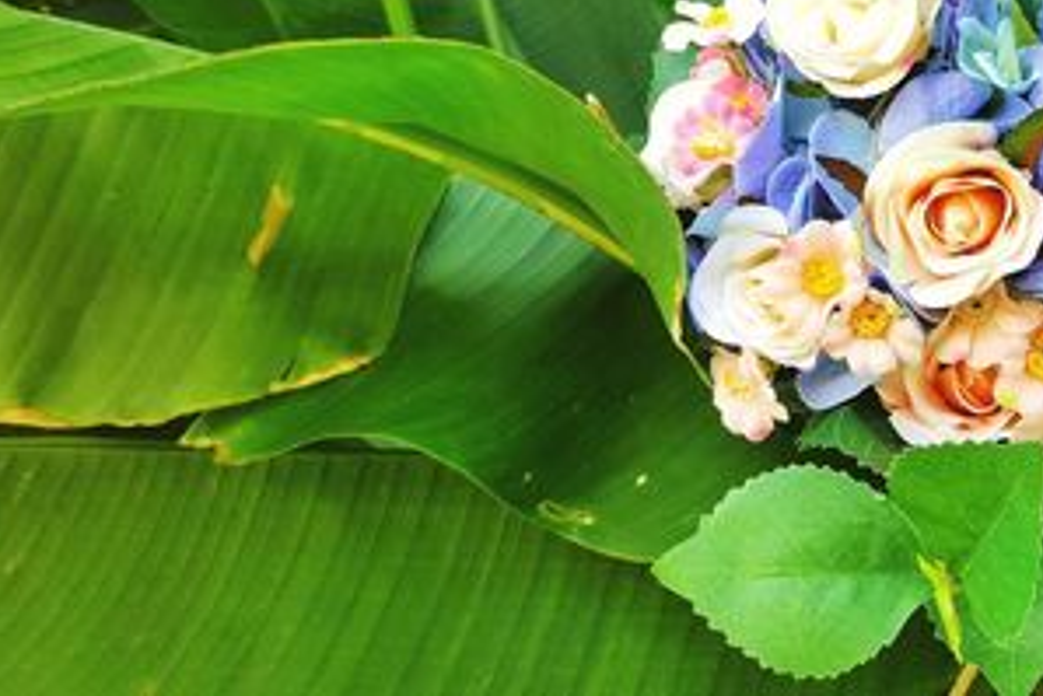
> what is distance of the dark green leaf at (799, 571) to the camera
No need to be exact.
It's about 82 cm away.
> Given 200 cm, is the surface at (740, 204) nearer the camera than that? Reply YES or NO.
YES
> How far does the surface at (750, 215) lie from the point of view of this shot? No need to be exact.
91 cm.
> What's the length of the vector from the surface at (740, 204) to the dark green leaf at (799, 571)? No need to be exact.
Roughly 15 cm.
